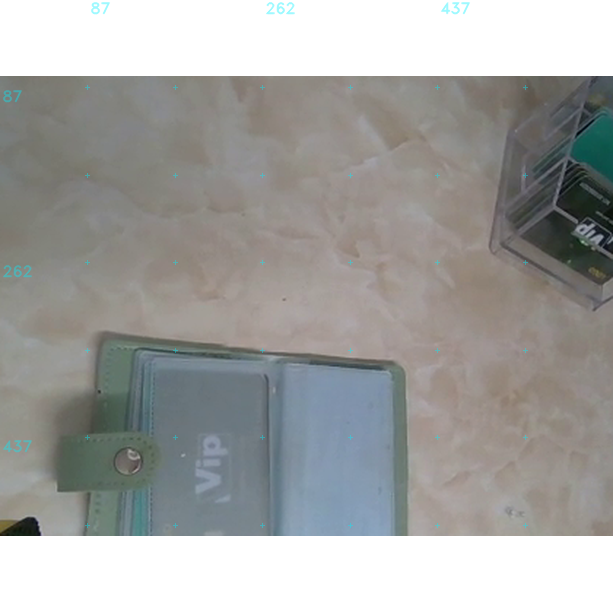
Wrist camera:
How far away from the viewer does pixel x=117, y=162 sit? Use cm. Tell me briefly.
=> The image puts pixel x=117, y=162 at a depth of 27.0 cm.
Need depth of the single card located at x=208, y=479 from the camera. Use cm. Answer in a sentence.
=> From the viewpoint of this photo, the single card located at x=208, y=479 is 25.2 cm away.
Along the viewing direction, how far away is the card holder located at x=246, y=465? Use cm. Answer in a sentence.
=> The range from the camera to the card holder located at x=246, y=465 is 26.1 cm.
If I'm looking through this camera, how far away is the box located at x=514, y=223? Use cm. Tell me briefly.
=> The depth of the box located at x=514, y=223 is 36.8 cm.
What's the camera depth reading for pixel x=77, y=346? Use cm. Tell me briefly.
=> Pixel x=77, y=346 is at a depth of 24.4 cm.
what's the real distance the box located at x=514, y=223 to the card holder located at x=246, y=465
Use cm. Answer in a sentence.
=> The box located at x=514, y=223 and the card holder located at x=246, y=465 sit about 23.0 cm from each other.
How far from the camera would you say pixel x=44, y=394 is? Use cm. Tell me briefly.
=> Along the camera's viewing axis, pixel x=44, y=394 is 23.5 cm out.
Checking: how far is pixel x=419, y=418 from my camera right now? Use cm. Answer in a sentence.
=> Relative to the camera, pixel x=419, y=418 sits at a depth of 31.8 cm.
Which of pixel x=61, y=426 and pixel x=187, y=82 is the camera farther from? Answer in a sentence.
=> Given pixel x=61, y=426 and pixel x=187, y=82, the farther one from the lens is pixel x=187, y=82.
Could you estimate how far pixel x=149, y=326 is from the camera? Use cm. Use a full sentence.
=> The distance between the camera and pixel x=149, y=326 comes out to 26.0 cm.
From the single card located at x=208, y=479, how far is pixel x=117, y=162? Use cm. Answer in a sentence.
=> A straight line from the single card located at x=208, y=479 to pixel x=117, y=162 would be 15.0 cm long.
